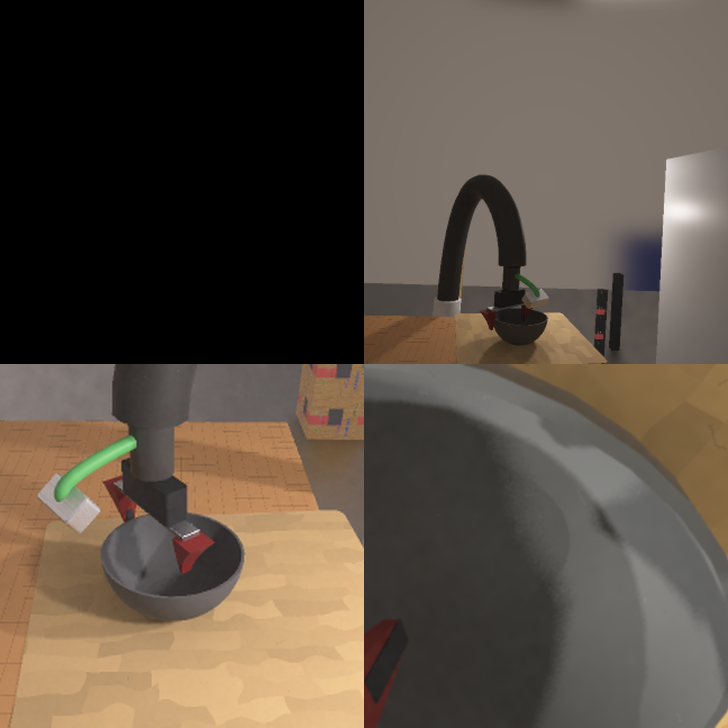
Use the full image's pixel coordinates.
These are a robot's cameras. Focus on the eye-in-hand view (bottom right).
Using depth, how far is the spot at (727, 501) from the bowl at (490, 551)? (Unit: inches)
3.5 inches

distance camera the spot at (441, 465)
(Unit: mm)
136 millimeters

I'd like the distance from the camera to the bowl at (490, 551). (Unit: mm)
155 millimeters

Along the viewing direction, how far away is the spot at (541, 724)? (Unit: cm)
15.7 centimeters

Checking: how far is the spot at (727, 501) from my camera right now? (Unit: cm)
13.5 centimeters

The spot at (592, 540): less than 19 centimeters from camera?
Yes

